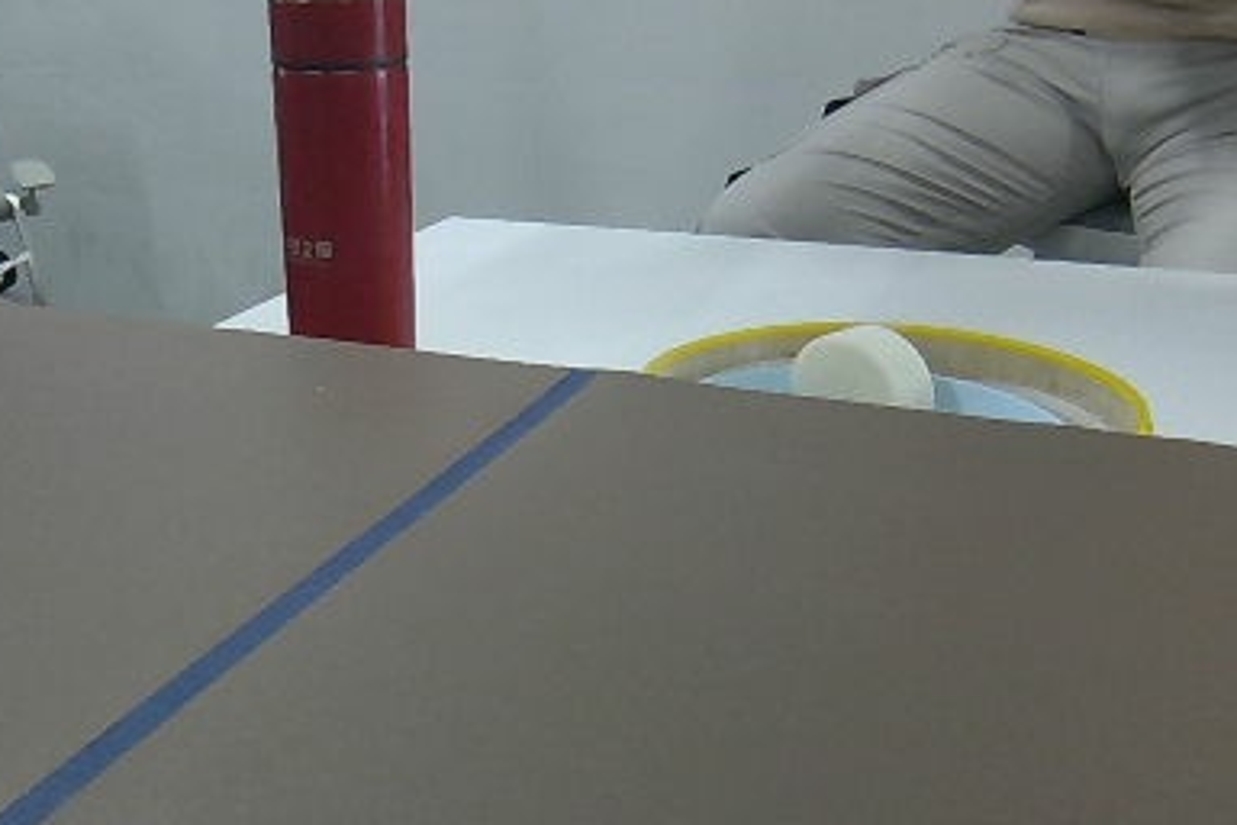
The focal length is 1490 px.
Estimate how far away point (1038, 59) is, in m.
1.350
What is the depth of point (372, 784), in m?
0.323
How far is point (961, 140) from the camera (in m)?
1.338
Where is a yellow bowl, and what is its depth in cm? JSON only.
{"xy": [1042, 375], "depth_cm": 69.5}
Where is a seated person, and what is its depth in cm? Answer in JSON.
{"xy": [1190, 40], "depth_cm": 127.5}
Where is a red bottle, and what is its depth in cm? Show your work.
Position in the image: (343, 169)
Edge pixels: (278, 173), (413, 167)
Size in the image = √((413 − 278)² + (173 − 167)²) = 135 px
Actual size ≈ 6.4 cm
Distance from the camera = focal length × actual size ÷ size in the image = 1490 × 6.4 ÷ 135 = 70.6 cm
